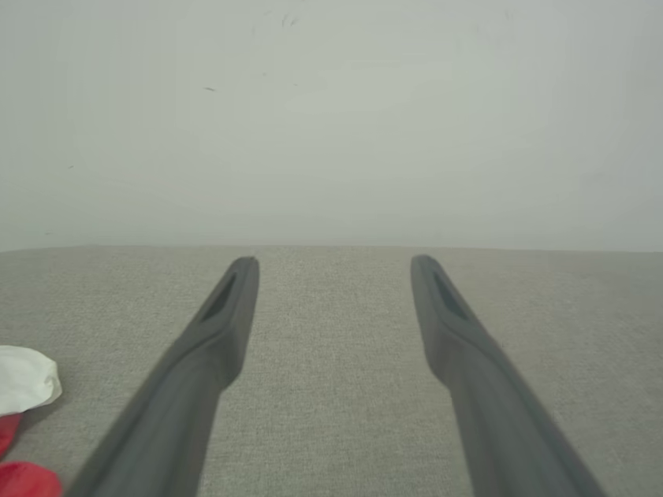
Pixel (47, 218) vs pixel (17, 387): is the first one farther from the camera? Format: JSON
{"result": true}
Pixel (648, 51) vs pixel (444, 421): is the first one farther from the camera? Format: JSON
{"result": true}
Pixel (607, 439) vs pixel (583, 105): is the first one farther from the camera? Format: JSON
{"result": false}
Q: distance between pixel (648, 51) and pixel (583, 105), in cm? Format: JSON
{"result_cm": 12.5}
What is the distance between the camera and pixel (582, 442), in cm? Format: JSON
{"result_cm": 24.5}
